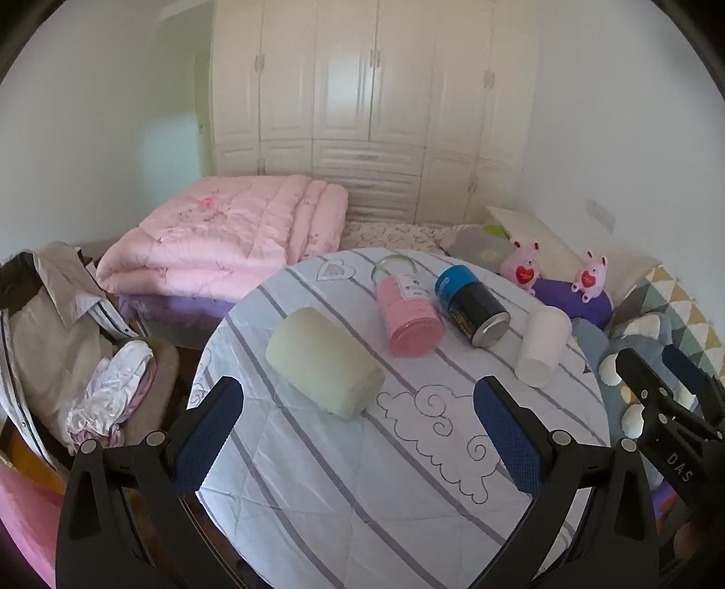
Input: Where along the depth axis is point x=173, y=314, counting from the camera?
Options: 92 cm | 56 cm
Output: 92 cm
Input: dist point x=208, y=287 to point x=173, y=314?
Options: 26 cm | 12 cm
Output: 26 cm
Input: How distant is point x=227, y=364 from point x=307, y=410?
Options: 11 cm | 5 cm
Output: 11 cm
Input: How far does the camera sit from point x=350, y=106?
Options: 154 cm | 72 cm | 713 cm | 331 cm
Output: 154 cm
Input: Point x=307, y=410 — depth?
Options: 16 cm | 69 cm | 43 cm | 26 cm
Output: 26 cm
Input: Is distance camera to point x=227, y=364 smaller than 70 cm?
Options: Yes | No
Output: Yes
